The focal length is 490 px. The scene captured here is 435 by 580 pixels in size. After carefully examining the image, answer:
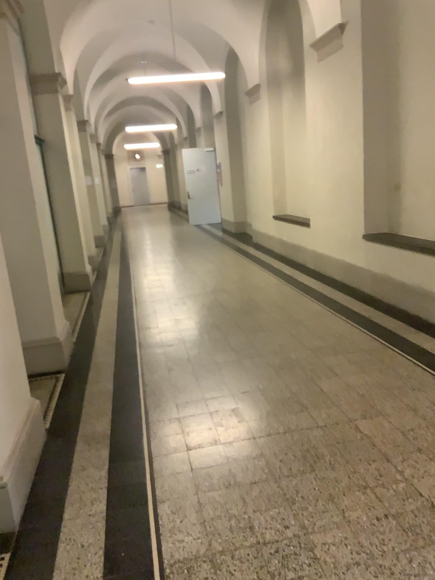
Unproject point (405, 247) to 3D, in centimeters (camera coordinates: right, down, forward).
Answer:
(189, -37, 485)

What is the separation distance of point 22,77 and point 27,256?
1.44m

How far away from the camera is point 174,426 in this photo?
302cm

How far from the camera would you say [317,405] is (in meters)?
3.13

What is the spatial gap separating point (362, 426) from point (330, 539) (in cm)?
94

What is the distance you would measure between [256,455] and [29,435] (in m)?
1.26

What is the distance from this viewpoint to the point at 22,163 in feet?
12.6

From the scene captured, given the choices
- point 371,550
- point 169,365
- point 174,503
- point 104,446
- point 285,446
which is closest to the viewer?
point 371,550

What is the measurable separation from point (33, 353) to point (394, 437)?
289 cm

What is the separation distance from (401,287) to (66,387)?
133 inches

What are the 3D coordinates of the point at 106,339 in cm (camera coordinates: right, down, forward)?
(-107, 55, 472)

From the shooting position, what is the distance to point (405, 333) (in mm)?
4293

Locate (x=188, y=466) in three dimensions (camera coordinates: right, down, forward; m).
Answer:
(-0.15, 0.98, 2.59)

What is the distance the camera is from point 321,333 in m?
4.49

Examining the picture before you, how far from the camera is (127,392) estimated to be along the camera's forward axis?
356 cm

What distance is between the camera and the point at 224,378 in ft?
12.0

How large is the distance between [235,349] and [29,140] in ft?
7.88

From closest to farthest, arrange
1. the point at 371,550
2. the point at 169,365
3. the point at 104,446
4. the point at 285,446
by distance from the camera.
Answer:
the point at 371,550, the point at 285,446, the point at 104,446, the point at 169,365

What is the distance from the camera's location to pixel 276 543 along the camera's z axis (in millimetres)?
2023

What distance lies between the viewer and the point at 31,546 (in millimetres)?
2119

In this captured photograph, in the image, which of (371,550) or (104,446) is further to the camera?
(104,446)

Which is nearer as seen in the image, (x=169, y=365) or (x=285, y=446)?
(x=285, y=446)

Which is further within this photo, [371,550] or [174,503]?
[174,503]
